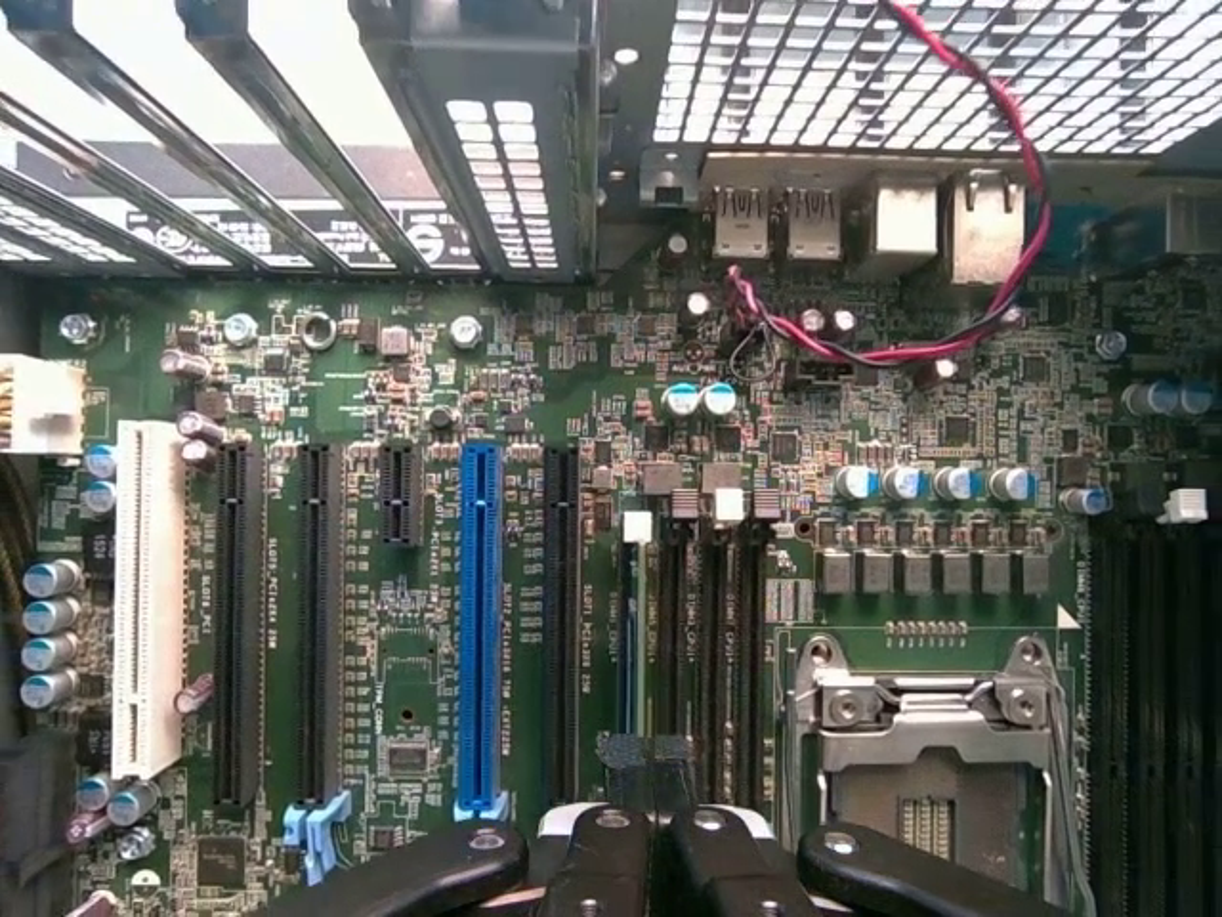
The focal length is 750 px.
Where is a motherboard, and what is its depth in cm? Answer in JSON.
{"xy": [382, 478], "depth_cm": 18.8}
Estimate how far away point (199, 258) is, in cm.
18.3
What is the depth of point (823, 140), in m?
0.160
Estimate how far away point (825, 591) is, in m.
0.194
